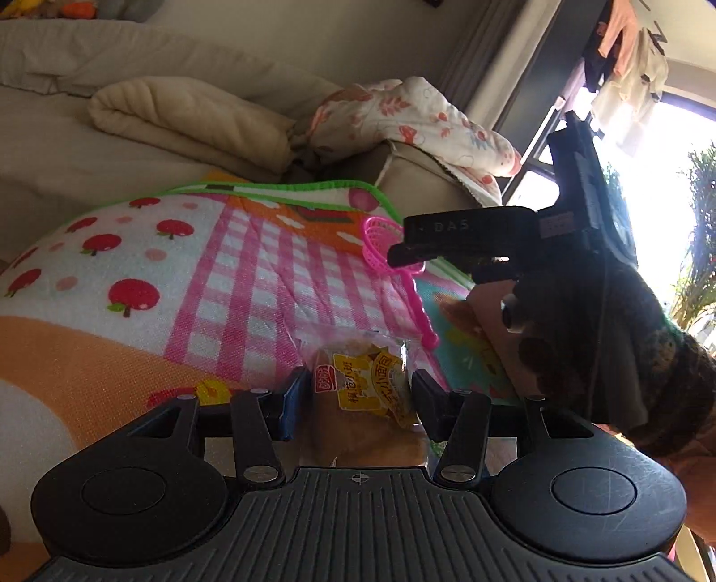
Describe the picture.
A black gripper is at a packaged item on a colorful patterned mat, with a pink plastic item, another handheld black device, folded bedding and a bright window with hanging clothes beyond.
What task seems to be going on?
The gripper seems to be picking up or putting down a wrapped snack.
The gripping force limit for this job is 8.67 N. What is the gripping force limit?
The gripping force limit is 8.67 N.
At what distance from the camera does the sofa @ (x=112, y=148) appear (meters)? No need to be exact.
0.44 metres
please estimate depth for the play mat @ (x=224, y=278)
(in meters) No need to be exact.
0.21 metres
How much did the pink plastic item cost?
I can't tell its price from the photo.
